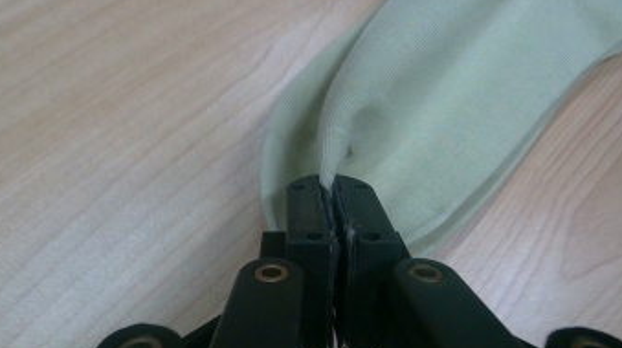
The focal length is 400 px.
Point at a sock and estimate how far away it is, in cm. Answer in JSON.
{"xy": [466, 79], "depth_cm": 13.5}
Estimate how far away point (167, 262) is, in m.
0.126
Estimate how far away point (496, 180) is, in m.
0.130
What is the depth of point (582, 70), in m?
0.149
